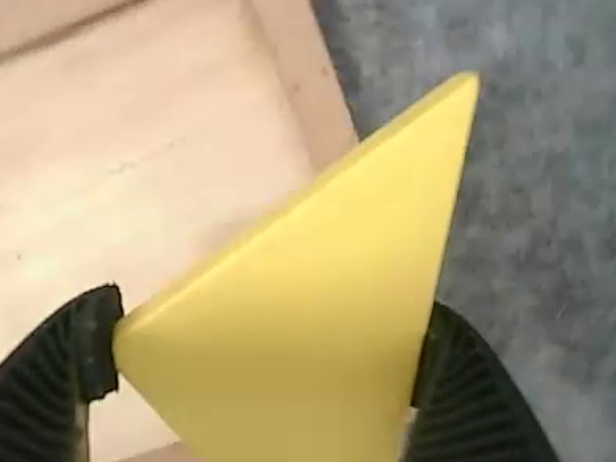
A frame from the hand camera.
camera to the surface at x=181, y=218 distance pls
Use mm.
About 156mm
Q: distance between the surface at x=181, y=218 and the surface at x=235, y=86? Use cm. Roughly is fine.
About 3cm
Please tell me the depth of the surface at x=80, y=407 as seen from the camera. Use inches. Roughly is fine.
About 4in
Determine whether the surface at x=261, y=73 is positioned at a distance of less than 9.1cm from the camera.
No
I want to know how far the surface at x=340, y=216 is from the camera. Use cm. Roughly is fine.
About 11cm
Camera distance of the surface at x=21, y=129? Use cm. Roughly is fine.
About 14cm
